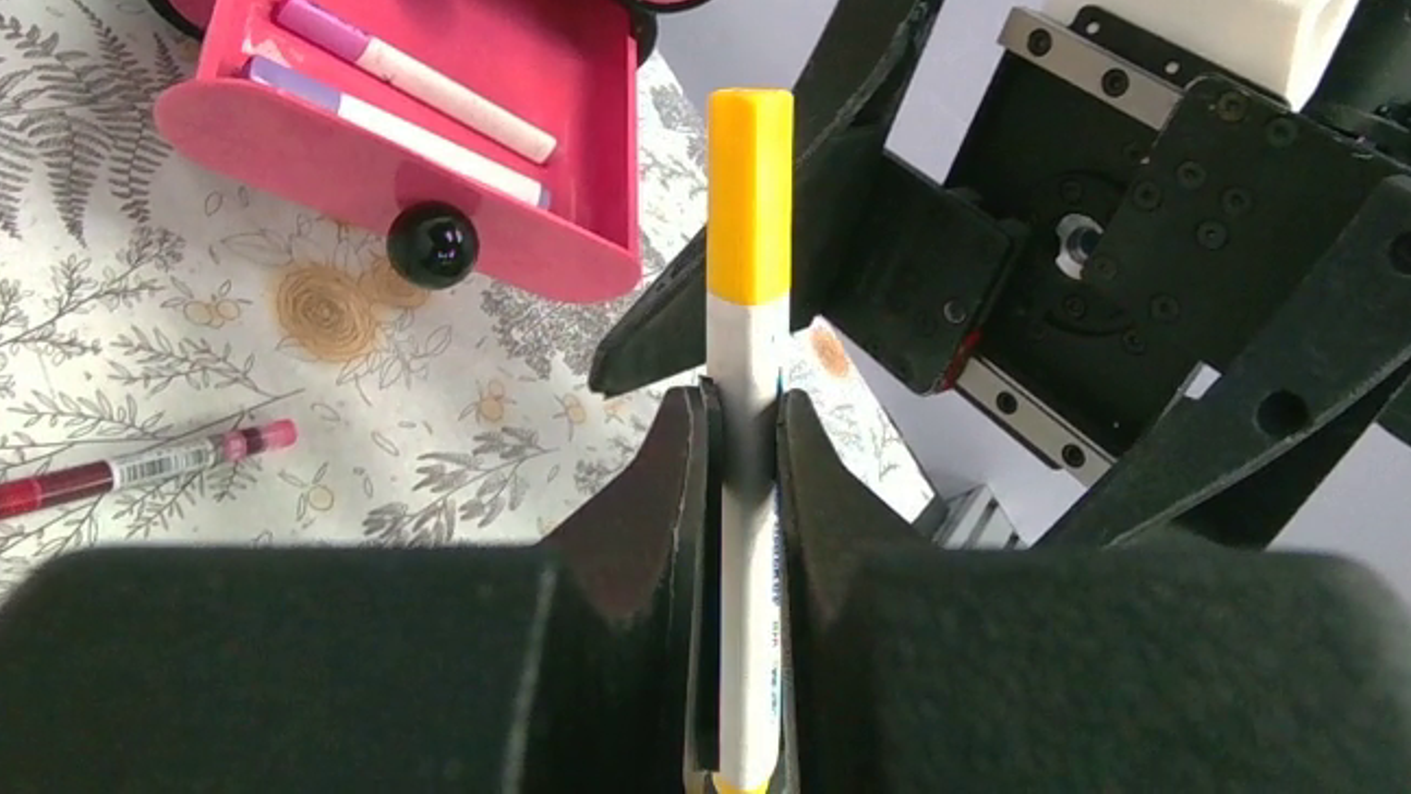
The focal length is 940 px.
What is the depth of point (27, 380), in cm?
27.3
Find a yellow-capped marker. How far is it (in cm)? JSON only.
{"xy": [746, 112], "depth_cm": 13.0}
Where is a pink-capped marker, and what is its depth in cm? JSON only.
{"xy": [343, 40], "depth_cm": 34.1}
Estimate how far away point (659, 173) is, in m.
0.606
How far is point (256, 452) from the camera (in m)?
0.308
